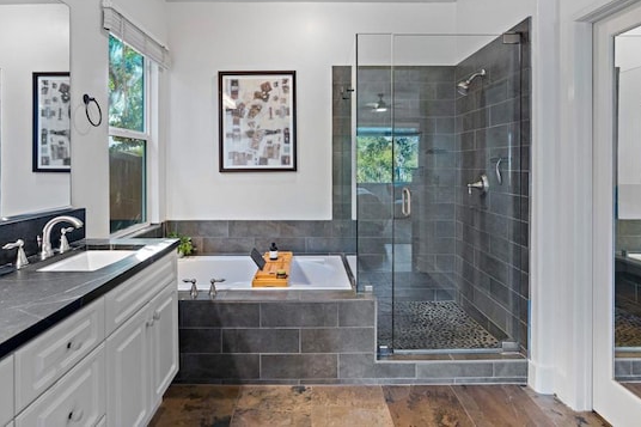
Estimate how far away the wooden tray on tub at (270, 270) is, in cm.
284.6
